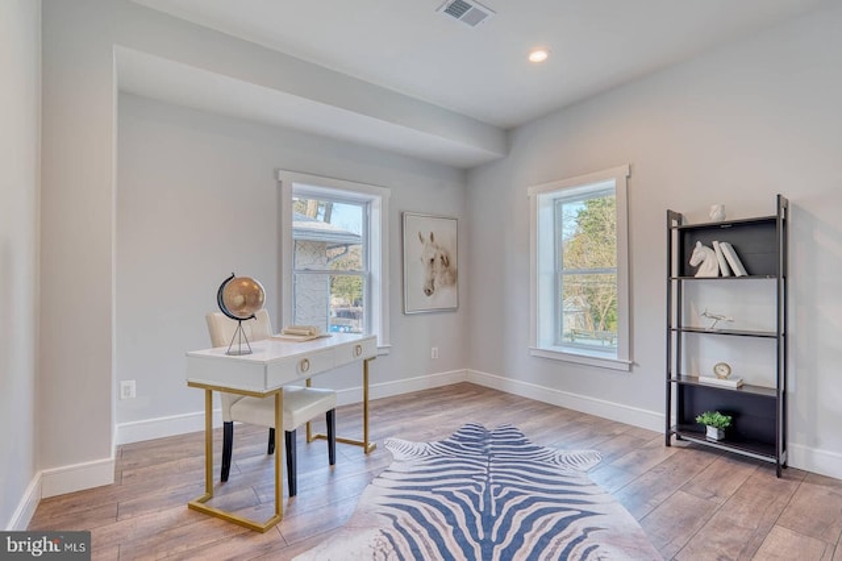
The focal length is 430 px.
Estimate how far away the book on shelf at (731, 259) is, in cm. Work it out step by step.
Opposite edges: (724, 241), (742, 276)
Real size: about 25.2 cm
Size in pixels = sqrt((742 - 724)^2 + (276 - 241)^2) = 39 px
Distance = focal length * real size / size in pixels = 430 * 25.2 / 39 = 277.8 cm
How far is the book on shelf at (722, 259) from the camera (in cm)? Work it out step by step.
Opposite edges: (716, 241), (727, 276)
Real size: about 24.4 cm
Size in pixels = sqrt((727 - 716)^2 + (276 - 241)^2) = 37 px
Distance = focal length * real size / size in pixels = 430 * 24.4 / 37 = 283.6 cm
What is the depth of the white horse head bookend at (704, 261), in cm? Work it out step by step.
Opposite edges: (699, 241), (699, 277)
Real size: about 24.7 cm
Size in pixels = 277 - 241 = 36 px
Distance = focal length * real size / size in pixels = 430 * 24.7 / 36 = 295.0 cm
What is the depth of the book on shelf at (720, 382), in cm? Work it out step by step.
Opposite edges: (698, 381), (742, 384)
Real size: about 29.1 cm
Size in pixels = sqrt((742 - 698)^2 + (384 - 381)^2) = 44 px
Distance = focal length * real size / size in pixels = 430 * 29.1 / 44 = 284.4 cm
